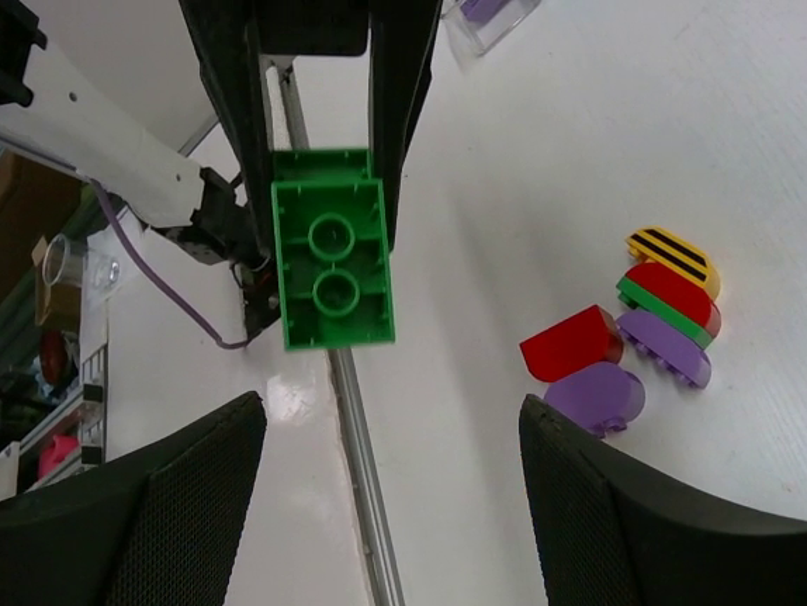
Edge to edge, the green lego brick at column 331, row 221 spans 3.1 cm.
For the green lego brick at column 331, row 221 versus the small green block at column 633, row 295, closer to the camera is the green lego brick.
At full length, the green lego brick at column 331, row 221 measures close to 4.7 cm.
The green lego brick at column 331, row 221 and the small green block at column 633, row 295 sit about 26.6 cm from each other.
